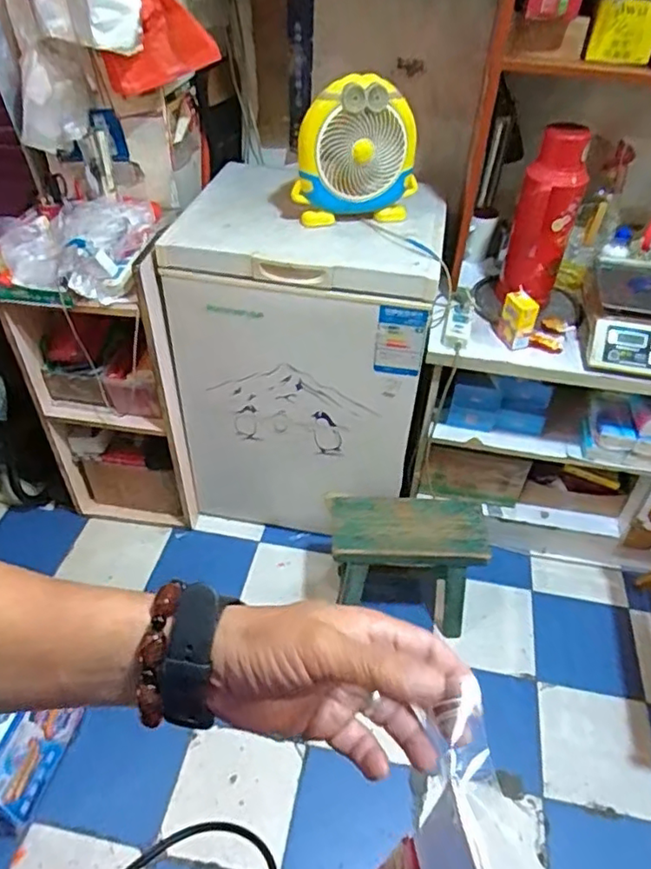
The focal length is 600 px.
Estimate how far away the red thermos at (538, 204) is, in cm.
132.0
